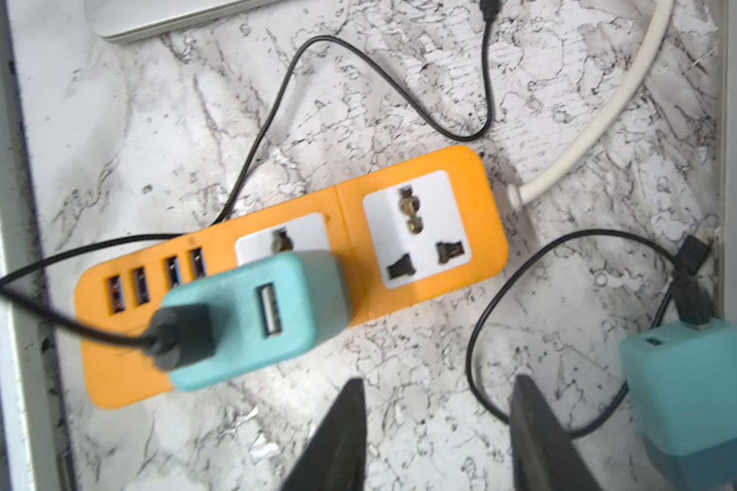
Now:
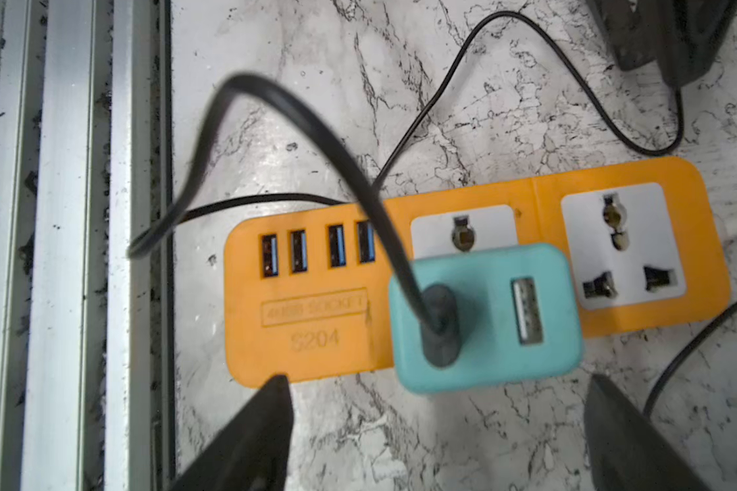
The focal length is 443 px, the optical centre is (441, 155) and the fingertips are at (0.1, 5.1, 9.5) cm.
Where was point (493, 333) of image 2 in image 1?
[240, 334]
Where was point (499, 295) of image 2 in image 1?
[245, 302]
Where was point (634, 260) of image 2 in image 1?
[427, 239]
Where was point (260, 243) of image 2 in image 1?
[107, 285]
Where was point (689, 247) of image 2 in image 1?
[472, 220]
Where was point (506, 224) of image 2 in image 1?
[318, 229]
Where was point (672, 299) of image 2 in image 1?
[460, 267]
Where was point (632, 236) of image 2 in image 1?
[425, 220]
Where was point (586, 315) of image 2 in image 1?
[386, 294]
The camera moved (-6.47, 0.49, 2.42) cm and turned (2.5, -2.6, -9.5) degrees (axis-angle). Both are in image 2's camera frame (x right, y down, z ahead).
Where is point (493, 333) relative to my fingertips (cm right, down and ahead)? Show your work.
Match in image 1: (240, 334)
Lens distortion: small
With the camera's turn undone = (240, 334) rotated by (-2.5, 2.6, 9.5) degrees = (233, 319)
Parallax in x = 233 - 493 = -260 px
Pixels from centre = 233 - 441 = -208 px
Depth = (focal length * move right - pixels from centre * move ahead) / parallax = (443 * (-6.47) - (-208) * 2.42) / (-260) = (-2866.21 - (-503.36)) / (-260) = -2362.85 / (-260) = 9.1 cm
Right of the camera ~ 1.1 cm
Down from the camera ~ 3.4 cm
From the fingertips = (right, down, depth) - fingertips = (1.1, 3.4, 9.1) - (0.1, 5.1, 9.5) = (1.0, -1.7, -0.4) cm
Between the fingers? maybe
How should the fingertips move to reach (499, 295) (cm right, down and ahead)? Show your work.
Match in image 1: (245, 302)
Lens distortion: small
With the camera's turn undone = (245, 302) rotated by (-2.5, 2.6, 9.5) degrees = (243, 288)
Parallax in x = 243 - 499 = -256 px
Pixels from centre = 243 - 441 = -198 px
Depth = (focal length * move right - pixels from centre * move ahead) / parallax = (443 * (-6.47) - (-198) * 2.42) / (-256) = (-2866.21 - (-479.16)) / (-256) = -2387.05 / (-256) = 9.3 cm
Right of the camera ~ 1.2 cm
Down from the camera ~ 2.8 cm
From the fingertips = (right, down, depth) - fingertips = (1.2, 2.8, 9.3) - (0.1, 5.1, 9.5) = (1.1, -2.3, -0.2) cm
Between the fingers? no
